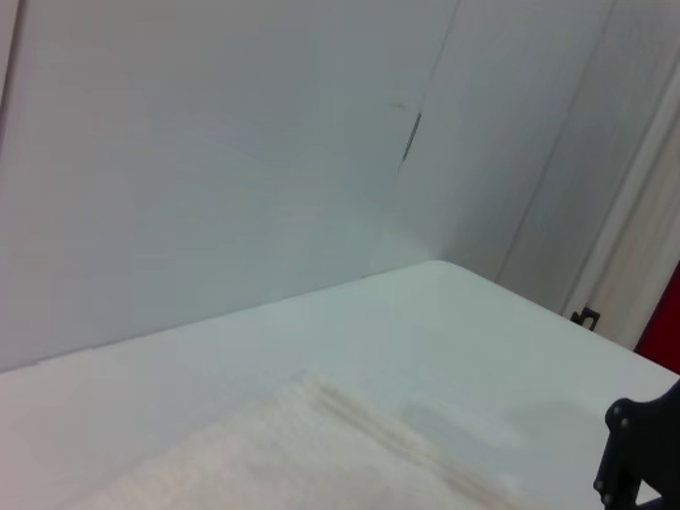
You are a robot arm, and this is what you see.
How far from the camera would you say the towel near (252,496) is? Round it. 16 inches
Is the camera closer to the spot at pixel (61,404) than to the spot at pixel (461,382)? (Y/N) Y
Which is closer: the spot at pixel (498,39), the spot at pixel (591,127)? the spot at pixel (498,39)
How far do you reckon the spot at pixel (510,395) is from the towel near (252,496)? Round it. 11 inches
